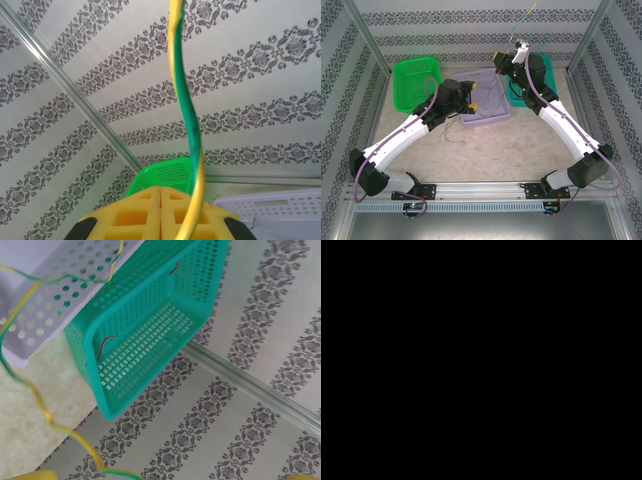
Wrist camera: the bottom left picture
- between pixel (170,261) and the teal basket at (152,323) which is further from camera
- the teal basket at (152,323)
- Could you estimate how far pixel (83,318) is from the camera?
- 36.7 cm
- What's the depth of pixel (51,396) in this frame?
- 53.8 cm
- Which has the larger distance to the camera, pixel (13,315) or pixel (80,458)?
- pixel (80,458)
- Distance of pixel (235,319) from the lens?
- 70.6 cm
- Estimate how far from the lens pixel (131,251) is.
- 37.2 cm
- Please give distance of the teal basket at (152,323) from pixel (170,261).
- 25.0 cm
